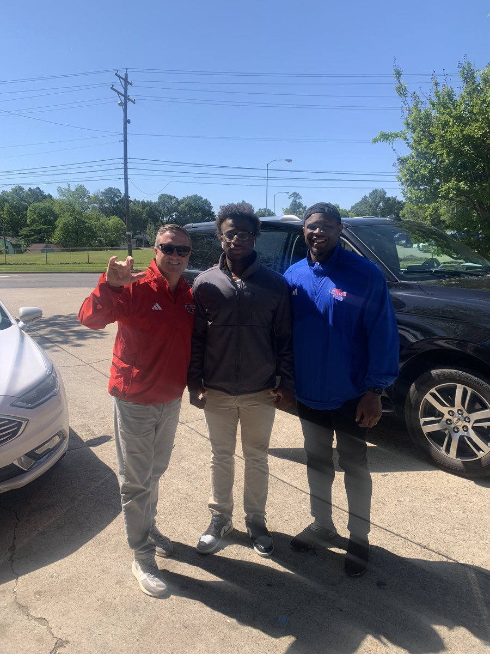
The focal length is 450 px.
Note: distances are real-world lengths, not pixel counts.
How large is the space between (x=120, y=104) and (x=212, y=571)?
3000 centimetres

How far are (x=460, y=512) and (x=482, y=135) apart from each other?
5672mm

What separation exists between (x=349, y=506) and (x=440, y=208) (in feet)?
20.6

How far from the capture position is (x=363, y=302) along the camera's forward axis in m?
2.26

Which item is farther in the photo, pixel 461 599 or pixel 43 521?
pixel 43 521

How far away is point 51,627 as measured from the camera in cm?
203

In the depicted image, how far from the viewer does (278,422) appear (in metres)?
4.41

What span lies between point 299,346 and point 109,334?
638 centimetres

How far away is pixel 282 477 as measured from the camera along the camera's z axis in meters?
3.34

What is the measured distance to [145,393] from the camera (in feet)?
7.26

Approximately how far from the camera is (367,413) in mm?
2312

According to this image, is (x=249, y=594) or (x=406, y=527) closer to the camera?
(x=249, y=594)

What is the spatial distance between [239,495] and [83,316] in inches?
68.8

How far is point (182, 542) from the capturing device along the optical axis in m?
2.62

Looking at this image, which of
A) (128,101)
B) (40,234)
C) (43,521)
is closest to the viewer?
(43,521)

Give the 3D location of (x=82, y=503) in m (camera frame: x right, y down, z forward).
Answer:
(-1.10, 1.19, 3.01)

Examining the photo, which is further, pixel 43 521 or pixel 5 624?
pixel 43 521

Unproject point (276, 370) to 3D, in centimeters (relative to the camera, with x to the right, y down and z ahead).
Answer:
(18, 25, 251)

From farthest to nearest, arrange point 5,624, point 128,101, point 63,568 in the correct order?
1. point 128,101
2. point 63,568
3. point 5,624

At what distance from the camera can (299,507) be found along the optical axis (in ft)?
9.72

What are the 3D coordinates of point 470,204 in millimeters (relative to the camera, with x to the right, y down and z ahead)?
(3520, -1911, 6973)

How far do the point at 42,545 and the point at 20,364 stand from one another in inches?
49.3

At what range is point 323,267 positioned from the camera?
2389 millimetres
